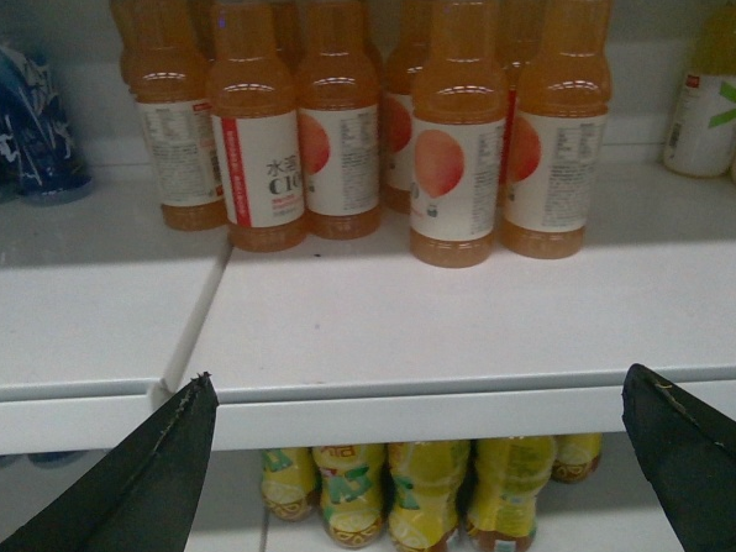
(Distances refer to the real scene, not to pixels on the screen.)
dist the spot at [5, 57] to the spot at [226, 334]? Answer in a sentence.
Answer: As the crow flies, the spot at [5, 57] to the spot at [226, 334] is 344 mm.
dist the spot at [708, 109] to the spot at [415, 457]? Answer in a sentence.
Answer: As the crow flies, the spot at [708, 109] to the spot at [415, 457] is 411 mm.
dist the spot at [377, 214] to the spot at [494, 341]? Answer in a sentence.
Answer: As the crow flies, the spot at [377, 214] to the spot at [494, 341] is 171 mm.
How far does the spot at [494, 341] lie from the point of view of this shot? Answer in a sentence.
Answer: The distance between the lens and the spot at [494, 341] is 288 mm.
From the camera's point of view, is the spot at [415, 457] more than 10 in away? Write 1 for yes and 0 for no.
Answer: 1
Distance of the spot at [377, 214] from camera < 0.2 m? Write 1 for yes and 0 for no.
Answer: 0
